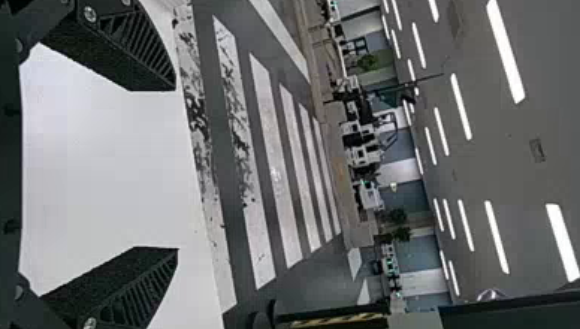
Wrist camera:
Q: From the camera, how far is pixel (244, 138)?
A. 2.82 m
B. 1.52 m
A: A
Q: Is pixel (347, 277) more distant from the camera than 10 m?
A. Yes
B. No
A: B
Q: Which would the camera see as farther away: pixel (541, 181) or pixel (549, 53)?
A. pixel (541, 181)
B. pixel (549, 53)
A: A
Q: How far is pixel (558, 163) from where the picture was taken?
A. 1.73 m
B. 3.13 m
A: B
Q: I'd like to know the distance between pixel (244, 138) and pixel (301, 253).
A. 3.25 m
B. 6.85 m
C. 0.73 m
D. 1.54 m
A: D
Q: Can you tell how far pixel (301, 253) is from the camera?
A. 6.21 m
B. 3.61 m
A: B
Q: How far apart, point to point, are pixel (541, 181) and pixel (558, 163)?
A. 0.30 m
B. 0.48 m
C. 0.74 m
A: B
